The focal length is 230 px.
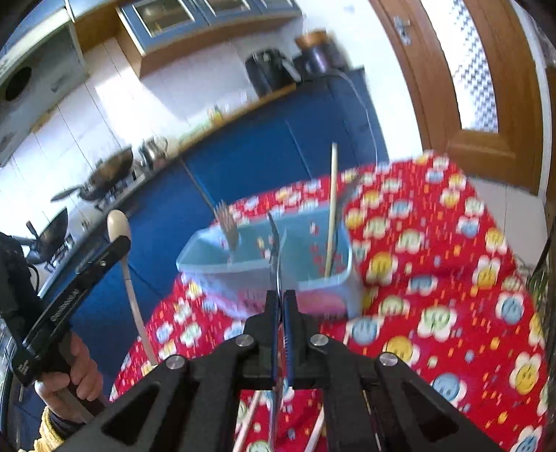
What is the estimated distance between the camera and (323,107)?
1.02 m

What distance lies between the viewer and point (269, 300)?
106 millimetres

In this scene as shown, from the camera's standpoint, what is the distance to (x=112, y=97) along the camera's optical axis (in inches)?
32.38

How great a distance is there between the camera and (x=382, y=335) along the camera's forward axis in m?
0.18

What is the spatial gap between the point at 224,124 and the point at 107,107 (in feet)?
2.57

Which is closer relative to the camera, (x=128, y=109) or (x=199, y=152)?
(x=199, y=152)

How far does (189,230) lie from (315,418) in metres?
0.75

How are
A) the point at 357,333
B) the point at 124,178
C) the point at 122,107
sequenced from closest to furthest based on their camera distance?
1. the point at 357,333
2. the point at 124,178
3. the point at 122,107

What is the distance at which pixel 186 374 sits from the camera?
0.06 metres

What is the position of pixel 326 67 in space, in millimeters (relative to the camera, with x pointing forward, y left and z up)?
(1076, -289, 960)

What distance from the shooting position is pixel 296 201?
459mm

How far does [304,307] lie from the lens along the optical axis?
21.2 centimetres

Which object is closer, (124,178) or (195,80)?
(124,178)

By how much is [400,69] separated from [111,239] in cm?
149.9

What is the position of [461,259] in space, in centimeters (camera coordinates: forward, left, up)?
(19.0, -20.9, -3.4)

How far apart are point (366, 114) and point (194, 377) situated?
60.10 inches

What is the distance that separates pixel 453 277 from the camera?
19.2 cm

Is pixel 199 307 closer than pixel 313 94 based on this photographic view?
Yes

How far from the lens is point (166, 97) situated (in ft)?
3.29

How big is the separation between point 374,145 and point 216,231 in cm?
139.7

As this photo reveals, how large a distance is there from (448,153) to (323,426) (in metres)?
1.52

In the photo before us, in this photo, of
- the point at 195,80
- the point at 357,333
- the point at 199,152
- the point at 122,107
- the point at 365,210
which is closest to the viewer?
the point at 357,333

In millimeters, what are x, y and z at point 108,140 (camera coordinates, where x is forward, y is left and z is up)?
(882, 901, 474)
